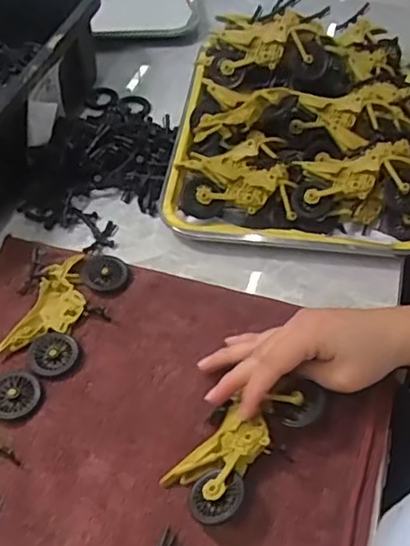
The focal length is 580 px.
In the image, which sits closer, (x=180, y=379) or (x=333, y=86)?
(x=180, y=379)

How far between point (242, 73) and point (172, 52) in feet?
0.657

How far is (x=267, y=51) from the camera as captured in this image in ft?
1.949

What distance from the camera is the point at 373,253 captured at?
511 mm

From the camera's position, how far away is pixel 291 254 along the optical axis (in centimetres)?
52.4

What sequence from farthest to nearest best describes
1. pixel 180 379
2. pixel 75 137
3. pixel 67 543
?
1. pixel 75 137
2. pixel 180 379
3. pixel 67 543

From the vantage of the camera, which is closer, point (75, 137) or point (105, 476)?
point (105, 476)

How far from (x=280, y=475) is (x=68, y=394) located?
16.5 cm

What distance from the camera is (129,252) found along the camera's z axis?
537 millimetres

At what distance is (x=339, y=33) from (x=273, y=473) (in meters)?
0.537

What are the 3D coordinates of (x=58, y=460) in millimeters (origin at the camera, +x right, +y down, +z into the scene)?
(-99, 128, 406)

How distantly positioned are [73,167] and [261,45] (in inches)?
8.87

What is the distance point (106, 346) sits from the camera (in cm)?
46.5

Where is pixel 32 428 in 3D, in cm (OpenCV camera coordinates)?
(-12.0, 11.0, 42.2)

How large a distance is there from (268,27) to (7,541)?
50.4cm

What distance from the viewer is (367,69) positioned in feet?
2.097

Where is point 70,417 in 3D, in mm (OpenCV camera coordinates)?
(-95, 104, 426)

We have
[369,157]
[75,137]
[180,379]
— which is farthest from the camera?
[75,137]

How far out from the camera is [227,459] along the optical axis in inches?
15.10

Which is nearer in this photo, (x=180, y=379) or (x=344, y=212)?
(x=180, y=379)

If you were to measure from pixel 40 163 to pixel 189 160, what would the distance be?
0.144m

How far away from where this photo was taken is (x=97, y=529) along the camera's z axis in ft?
1.223

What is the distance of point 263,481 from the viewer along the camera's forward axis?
0.383 m
